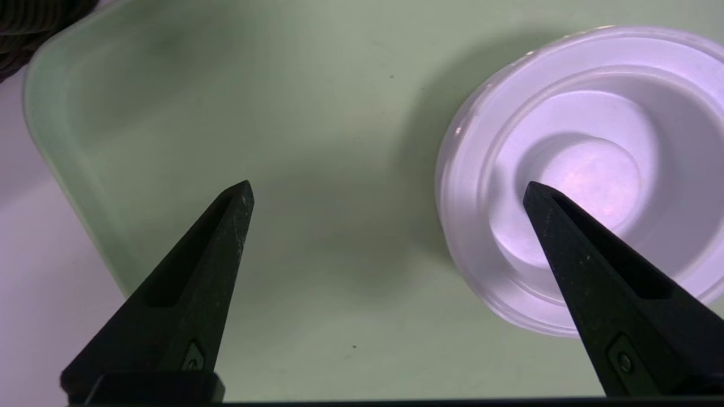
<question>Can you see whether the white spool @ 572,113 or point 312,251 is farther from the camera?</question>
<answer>It's point 312,251.</answer>
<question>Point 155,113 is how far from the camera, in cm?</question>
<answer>Somewhere near 16.2 centimetres.</answer>
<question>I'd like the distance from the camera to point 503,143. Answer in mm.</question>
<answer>Close to 122 millimetres.</answer>
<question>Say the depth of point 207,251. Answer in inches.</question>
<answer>Around 3.5 inches.</answer>
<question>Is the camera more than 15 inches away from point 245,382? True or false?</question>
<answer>False</answer>
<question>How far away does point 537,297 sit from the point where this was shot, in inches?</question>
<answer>Depth: 5.0 inches.</answer>
